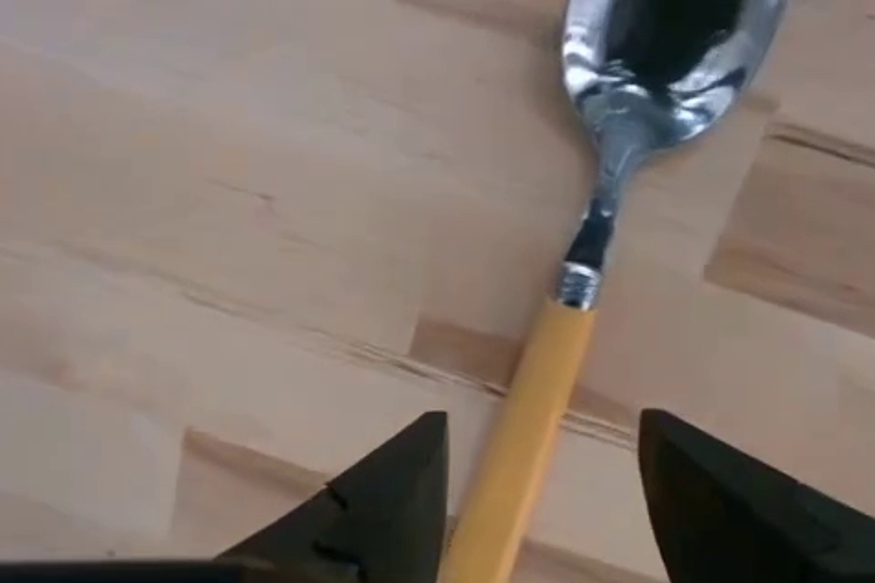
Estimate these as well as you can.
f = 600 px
### left or right of the jaws: the spoon
right

### Along the gripper's pointing direction, how far is the fingertip plane from the spoon? A rough figure will do. Write numbers in words.
four centimetres

